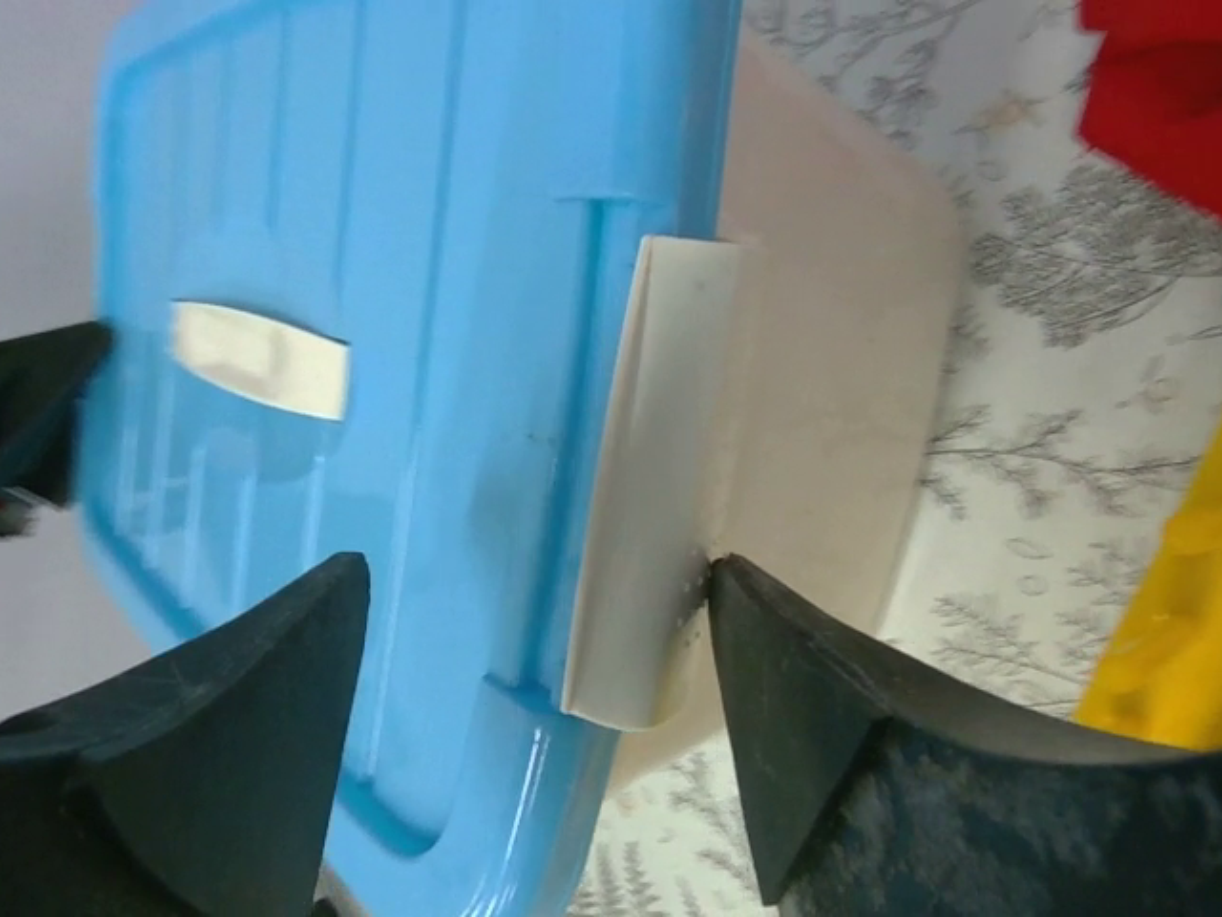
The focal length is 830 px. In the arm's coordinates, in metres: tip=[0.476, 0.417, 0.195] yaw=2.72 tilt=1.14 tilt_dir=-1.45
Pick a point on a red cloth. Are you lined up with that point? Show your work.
Red cloth: pixel (1215, 75)
Where the gripper would land, going straight down: (537, 569)
Gap right in the image ≈ 0.073 m
Gap up in the image ≈ 0.113 m
Image right, in the arm's axes = (cos(yaw), sin(yaw)) = (cos(2.72), sin(2.72)) = (-0.912, 0.409)
Image up, in the arm's axes = (-sin(yaw), cos(yaw)) = (-0.409, -0.912)
Move = gap right * image right + gap up * image up = 0.073 * (-0.912, 0.409) + 0.113 * (-0.409, -0.912) = (-0.113, -0.073) m
Target = tip + move = (0.476, 0.417) + (-0.113, -0.073) = (0.363, 0.344) m
Distance to move = sqrt((-0.113)^2 + (-0.073)^2) = 0.135 m
Lined up (within 0.02 m)? 0.135 >= 0.02, so no
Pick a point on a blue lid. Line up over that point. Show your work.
Blue lid: pixel (394, 167)
Where the gripper would land, going straight down: (537, 569)
Gap right in the image ≈ -0.043 m
Gap up in the image ≈ 0.085 m
Image right, in the arm's axes = (cos(yaw), sin(yaw)) = (cos(2.72), sin(2.72)) = (-0.912, 0.409)
Image up, in the arm's axes = (-sin(yaw), cos(yaw)) = (-0.409, -0.912)
Move = gap right * image right + gap up * image up = -0.043 * (-0.912, 0.409) + 0.085 * (-0.409, -0.912) = (0.004, -0.095) m
Target = tip + move = (0.476, 0.417) + (0.004, -0.095) = (0.480, 0.322) m
Distance to move = sqrt(0.004^2 + (-0.095)^2) = 0.095 m
Lined up before the move (within 0.02 m)? 0.095 >= 0.02, so no
